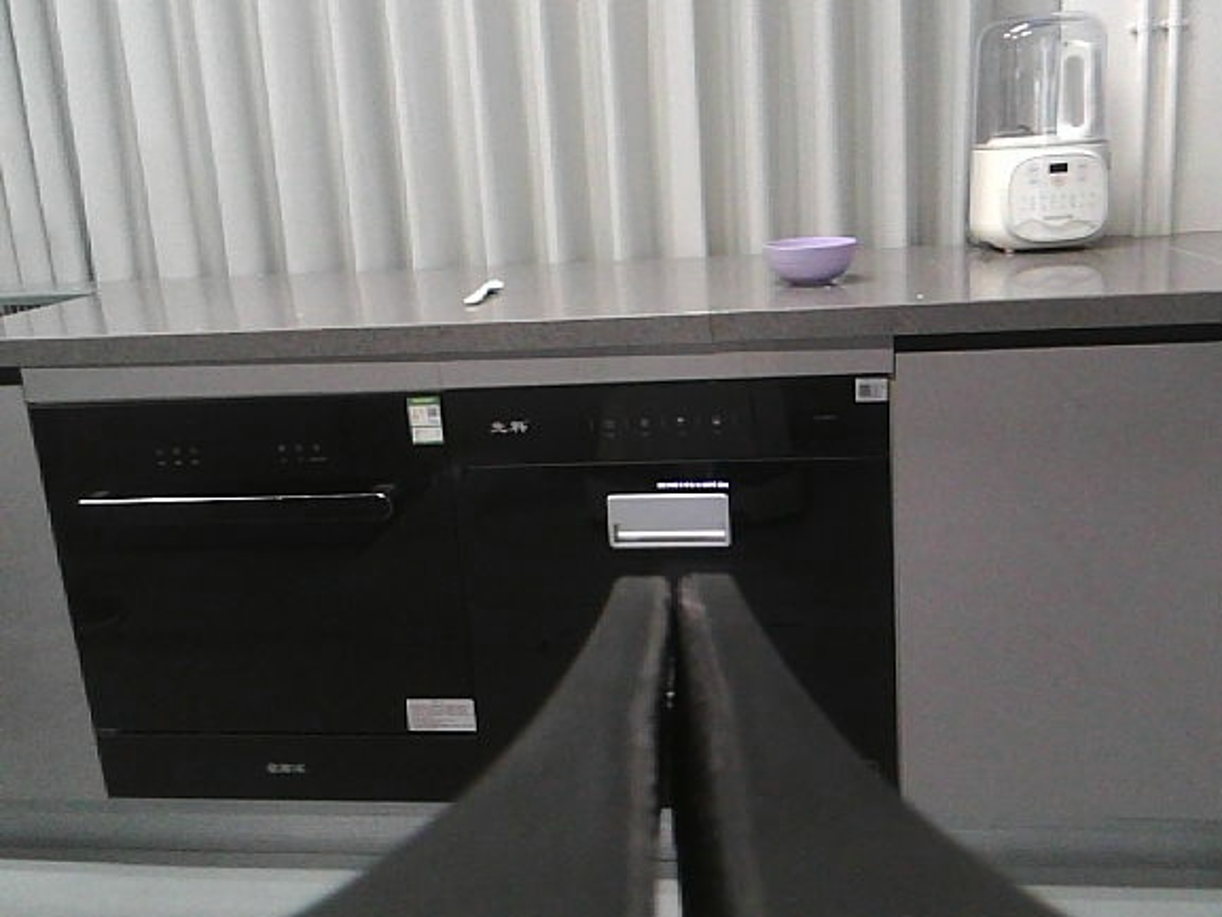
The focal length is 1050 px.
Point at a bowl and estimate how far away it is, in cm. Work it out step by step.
Pixel: (801, 259)
Endpoints: (769, 261), (850, 261)
Size in the image = 850 - 769 = 81 px
True size ≈ 11.1 cm
Distance = focal length · true size / size in the image = 1050 · 11.1 / 81 = 143.9 cm
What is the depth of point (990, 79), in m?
1.803
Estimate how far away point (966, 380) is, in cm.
130.4
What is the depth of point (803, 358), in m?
1.325
